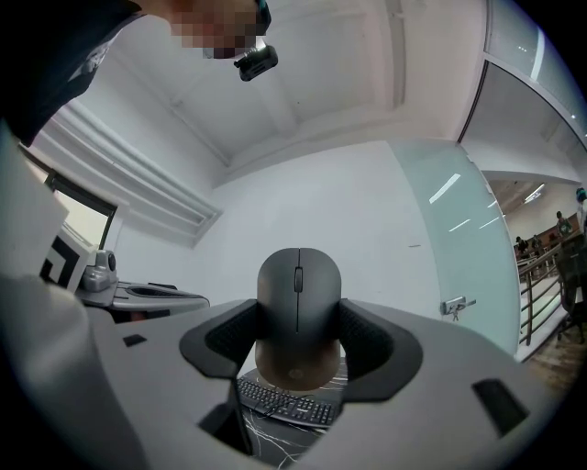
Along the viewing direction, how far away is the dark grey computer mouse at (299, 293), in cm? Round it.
10
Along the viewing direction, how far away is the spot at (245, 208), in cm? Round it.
138
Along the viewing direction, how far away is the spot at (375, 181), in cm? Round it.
97
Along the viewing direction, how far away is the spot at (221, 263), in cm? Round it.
127
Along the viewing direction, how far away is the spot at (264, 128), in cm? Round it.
173
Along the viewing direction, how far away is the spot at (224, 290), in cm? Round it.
116
